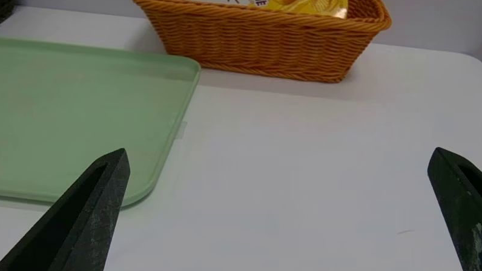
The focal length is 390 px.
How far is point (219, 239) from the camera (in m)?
0.284
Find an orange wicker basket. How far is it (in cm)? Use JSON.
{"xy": [238, 38], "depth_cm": 45.4}
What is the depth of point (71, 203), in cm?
9.1
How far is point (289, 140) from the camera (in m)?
0.389
